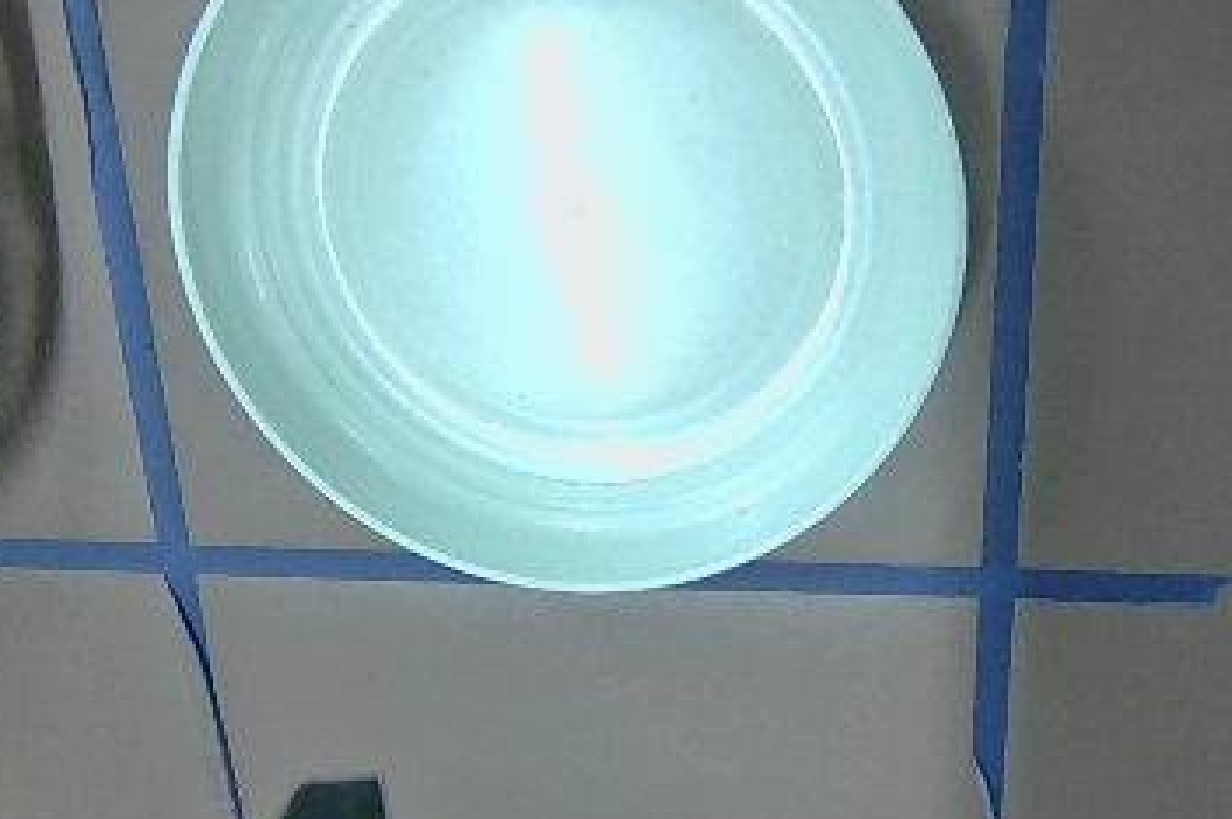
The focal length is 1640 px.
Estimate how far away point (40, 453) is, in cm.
46.7
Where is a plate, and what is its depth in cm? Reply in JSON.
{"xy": [572, 176], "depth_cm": 41.2}
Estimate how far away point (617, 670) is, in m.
0.48
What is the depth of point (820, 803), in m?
0.49
